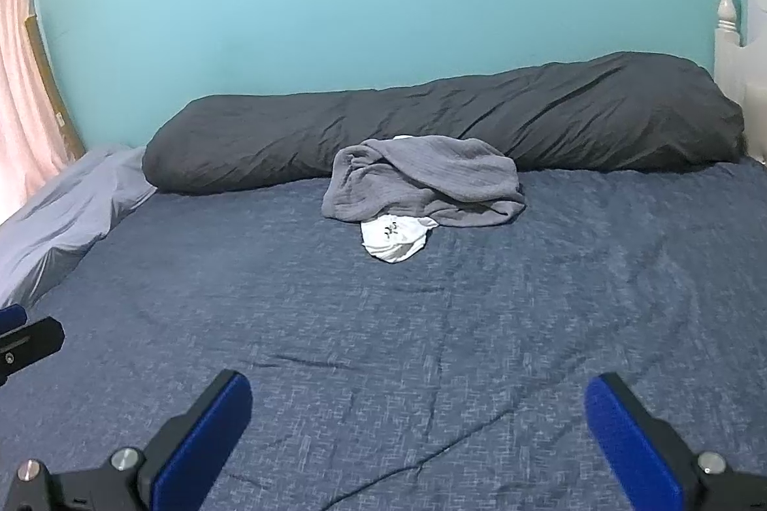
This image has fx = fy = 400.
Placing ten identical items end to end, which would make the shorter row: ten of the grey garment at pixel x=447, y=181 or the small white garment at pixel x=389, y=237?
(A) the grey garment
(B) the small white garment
(B) the small white garment
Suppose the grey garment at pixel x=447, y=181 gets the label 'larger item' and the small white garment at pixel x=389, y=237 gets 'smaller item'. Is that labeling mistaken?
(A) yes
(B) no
(B) no
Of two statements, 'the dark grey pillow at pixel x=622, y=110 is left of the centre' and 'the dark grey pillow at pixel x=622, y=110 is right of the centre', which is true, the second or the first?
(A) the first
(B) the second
(B) the second
